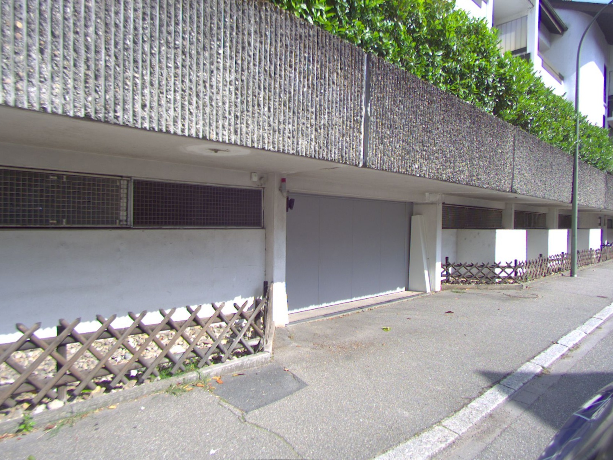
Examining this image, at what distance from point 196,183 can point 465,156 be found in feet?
14.4

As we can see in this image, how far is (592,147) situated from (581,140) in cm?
212

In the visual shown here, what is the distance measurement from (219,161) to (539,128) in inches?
328

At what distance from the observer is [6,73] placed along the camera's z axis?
2.12 metres

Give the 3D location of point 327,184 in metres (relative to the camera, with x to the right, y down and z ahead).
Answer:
(0.37, -0.77, 6.72)

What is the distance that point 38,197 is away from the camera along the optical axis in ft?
12.3

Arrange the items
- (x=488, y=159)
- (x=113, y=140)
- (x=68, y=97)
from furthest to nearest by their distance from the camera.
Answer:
(x=488, y=159), (x=113, y=140), (x=68, y=97)

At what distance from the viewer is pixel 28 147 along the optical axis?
11.8 ft

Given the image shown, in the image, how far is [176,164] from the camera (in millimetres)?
4737

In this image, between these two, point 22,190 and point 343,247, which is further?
point 343,247

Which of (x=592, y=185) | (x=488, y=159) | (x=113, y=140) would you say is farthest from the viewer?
(x=592, y=185)

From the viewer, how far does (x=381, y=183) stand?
7216 millimetres

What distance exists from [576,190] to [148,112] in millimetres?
12642

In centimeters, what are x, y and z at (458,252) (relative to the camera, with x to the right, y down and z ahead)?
(399, 56, 1033)

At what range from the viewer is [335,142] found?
13.8 ft

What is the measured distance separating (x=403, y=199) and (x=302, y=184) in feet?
11.9

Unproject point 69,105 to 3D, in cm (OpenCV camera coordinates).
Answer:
(-153, -78, 235)

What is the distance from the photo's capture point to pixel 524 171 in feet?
28.0

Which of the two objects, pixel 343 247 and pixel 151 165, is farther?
pixel 343 247

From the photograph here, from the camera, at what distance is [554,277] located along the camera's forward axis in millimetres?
10863

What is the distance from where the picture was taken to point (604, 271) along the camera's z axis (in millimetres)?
13001

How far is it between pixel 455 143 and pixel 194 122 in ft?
15.1

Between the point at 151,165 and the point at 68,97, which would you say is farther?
the point at 151,165
